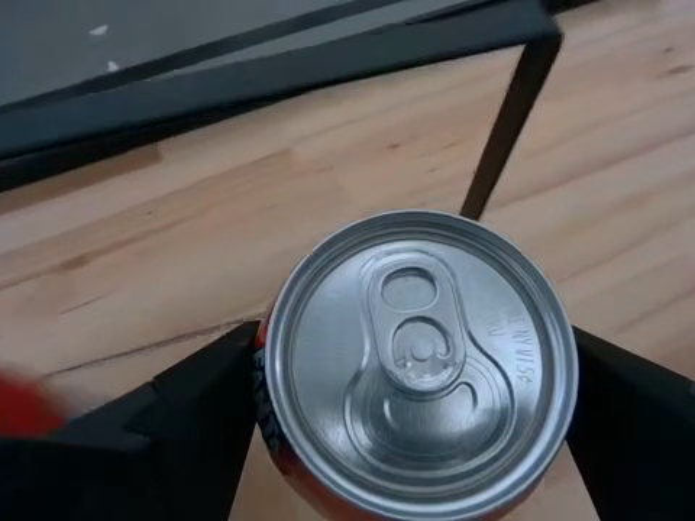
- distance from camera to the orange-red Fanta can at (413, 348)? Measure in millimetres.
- 79 millimetres
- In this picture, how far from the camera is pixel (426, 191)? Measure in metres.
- 0.290 metres
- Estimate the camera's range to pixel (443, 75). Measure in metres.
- 0.329 metres
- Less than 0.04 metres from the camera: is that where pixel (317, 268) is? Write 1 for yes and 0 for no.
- 0
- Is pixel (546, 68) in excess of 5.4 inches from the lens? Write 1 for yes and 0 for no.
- 0
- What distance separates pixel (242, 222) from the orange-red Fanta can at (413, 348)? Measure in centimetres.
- 22.0 centimetres
